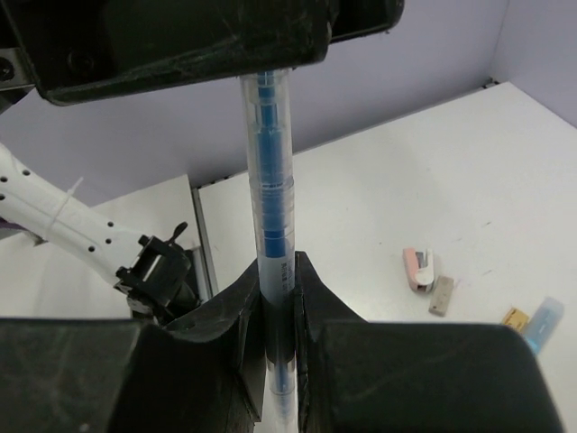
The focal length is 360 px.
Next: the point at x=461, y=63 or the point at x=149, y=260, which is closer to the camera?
The point at x=149, y=260.
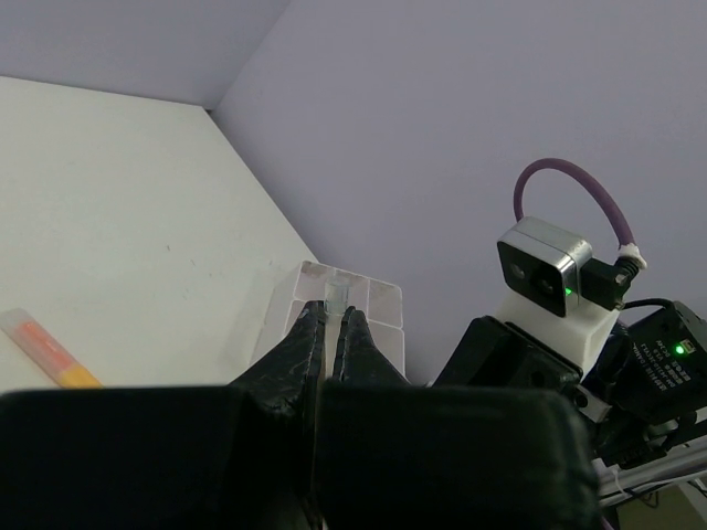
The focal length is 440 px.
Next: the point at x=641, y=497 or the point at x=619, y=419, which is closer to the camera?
The point at x=619, y=419.
